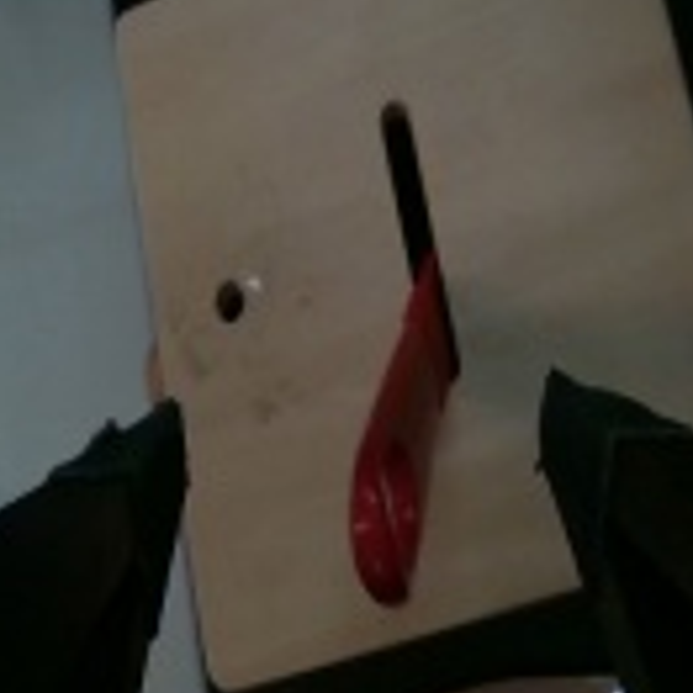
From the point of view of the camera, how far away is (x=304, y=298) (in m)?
0.24

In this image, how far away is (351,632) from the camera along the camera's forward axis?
0.22m

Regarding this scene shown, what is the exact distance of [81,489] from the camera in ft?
0.35

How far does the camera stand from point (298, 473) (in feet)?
0.75

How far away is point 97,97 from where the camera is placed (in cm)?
35.6

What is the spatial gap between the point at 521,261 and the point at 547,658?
136 millimetres

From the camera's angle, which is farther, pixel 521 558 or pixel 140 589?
pixel 521 558

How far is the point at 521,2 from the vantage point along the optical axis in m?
0.24

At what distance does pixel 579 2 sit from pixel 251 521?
0.471ft

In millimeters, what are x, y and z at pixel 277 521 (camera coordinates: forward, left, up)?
(229, 19, -36)

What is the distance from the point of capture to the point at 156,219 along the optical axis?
245 millimetres

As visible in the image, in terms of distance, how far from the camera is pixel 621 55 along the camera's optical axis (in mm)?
233

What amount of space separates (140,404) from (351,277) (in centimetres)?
14.0

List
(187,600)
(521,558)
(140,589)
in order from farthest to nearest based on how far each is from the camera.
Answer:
(187,600) > (521,558) > (140,589)

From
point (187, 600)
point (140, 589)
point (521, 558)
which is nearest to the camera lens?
point (140, 589)

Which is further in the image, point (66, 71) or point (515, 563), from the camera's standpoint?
point (66, 71)

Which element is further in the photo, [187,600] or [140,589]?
[187,600]

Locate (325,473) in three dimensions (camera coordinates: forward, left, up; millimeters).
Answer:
(228, 6, -26)

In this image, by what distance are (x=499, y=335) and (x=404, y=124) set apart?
56 mm

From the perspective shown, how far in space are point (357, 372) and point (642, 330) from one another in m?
0.08

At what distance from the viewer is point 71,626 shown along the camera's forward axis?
93 mm

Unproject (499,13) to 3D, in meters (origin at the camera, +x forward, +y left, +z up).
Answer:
(0.239, -0.044, 0.072)

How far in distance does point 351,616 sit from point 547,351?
7.5cm
